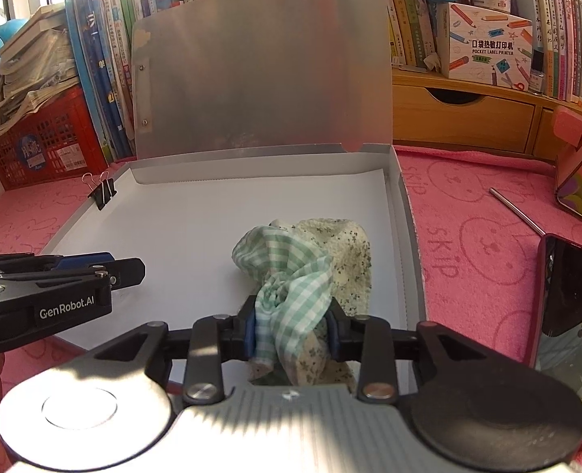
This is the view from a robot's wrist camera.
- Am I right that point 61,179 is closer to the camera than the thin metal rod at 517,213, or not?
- No
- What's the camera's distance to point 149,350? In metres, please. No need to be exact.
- Its depth is about 0.07 m.
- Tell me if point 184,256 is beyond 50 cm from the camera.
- No
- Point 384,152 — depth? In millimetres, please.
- Its depth is about 264 mm.
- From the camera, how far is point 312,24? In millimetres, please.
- Close to 263 mm.
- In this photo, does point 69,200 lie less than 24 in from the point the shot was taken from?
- Yes
